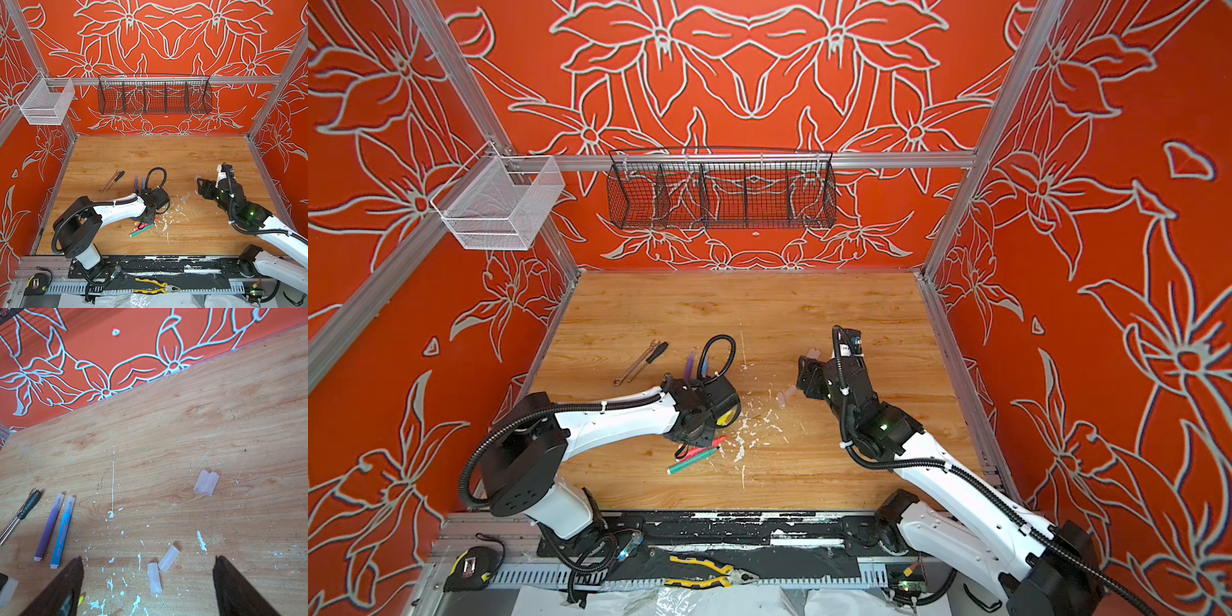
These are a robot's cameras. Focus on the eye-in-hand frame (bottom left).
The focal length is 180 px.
Are my fingertips within 200mm of the purple pen @ <49, 530>?
a) No b) Yes
=> a
